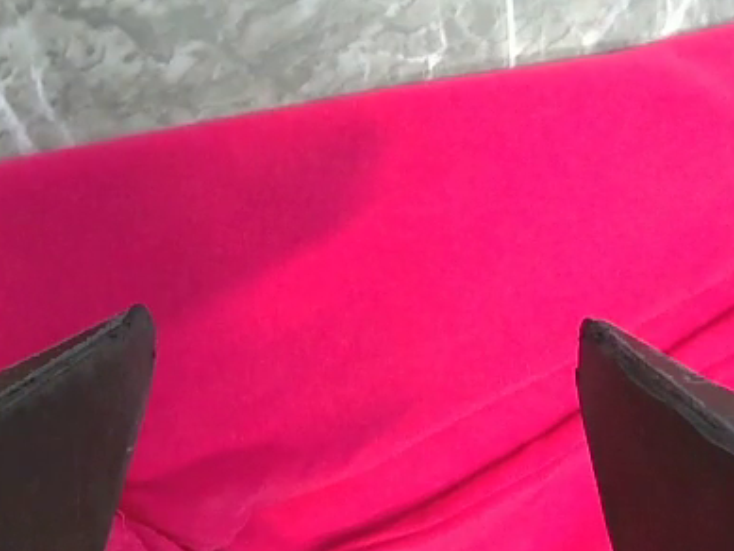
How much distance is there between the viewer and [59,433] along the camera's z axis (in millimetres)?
112

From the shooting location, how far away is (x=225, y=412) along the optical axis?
20.4 centimetres

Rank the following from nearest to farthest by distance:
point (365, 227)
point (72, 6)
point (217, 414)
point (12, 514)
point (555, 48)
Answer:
point (12, 514)
point (72, 6)
point (217, 414)
point (365, 227)
point (555, 48)

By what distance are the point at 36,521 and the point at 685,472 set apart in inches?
3.47

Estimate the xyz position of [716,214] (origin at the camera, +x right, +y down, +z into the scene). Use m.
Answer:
(0.160, -0.028, 0.331)

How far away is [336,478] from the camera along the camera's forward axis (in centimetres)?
22.5

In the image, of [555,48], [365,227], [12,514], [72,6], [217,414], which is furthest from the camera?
[555,48]

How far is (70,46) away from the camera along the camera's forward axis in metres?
0.17

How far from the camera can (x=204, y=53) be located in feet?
0.64

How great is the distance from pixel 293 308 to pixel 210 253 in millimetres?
30

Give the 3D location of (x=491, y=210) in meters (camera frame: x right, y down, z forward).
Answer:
(0.043, -0.023, 0.254)

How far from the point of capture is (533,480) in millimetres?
281

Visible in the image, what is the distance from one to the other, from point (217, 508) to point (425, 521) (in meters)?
0.08

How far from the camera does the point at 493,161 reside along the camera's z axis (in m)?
0.25

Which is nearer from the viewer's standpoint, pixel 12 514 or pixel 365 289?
pixel 12 514

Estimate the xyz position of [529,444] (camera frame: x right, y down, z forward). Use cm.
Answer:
(6.1, 6.4, 27.9)

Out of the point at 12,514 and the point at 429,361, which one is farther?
the point at 429,361

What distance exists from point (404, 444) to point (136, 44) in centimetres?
14.4

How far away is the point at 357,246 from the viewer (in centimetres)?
22.4

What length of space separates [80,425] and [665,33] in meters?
0.28

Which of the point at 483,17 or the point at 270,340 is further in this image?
the point at 483,17

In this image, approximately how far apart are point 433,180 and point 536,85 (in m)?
0.06

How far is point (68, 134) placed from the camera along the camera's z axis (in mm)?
178
